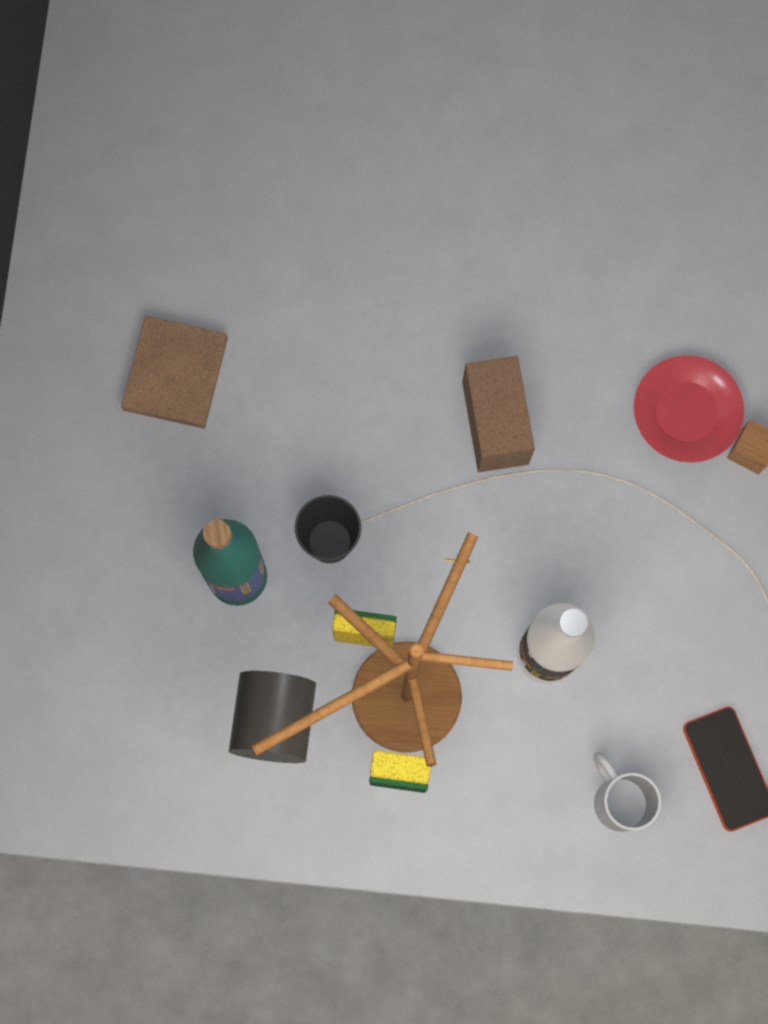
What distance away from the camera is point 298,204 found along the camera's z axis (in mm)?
2309

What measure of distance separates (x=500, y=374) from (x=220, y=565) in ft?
1.46

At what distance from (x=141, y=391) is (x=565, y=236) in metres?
0.60

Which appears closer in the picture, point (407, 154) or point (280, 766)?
point (280, 766)

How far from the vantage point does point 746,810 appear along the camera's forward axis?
215.0cm

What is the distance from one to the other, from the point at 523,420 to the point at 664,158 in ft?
1.46

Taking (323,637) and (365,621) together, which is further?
(323,637)

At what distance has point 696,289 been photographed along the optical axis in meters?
2.29

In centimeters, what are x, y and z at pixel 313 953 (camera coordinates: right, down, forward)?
(-12.3, 76.8, 301.9)

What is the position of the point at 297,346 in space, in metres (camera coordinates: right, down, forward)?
(-0.113, -0.217, 2.271)

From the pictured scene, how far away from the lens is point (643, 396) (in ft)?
7.37

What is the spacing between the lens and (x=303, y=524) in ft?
7.10

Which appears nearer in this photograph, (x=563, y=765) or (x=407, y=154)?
(x=563, y=765)

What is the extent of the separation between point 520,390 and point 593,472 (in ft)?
0.52

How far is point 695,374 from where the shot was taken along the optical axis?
7.406 ft

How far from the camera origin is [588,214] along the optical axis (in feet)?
7.58

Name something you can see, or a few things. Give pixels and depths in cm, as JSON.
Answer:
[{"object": "bottle", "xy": [230, 561], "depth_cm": 198.7}, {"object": "box", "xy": [498, 414], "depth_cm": 216.3}]

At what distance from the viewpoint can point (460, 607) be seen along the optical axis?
220.5 cm
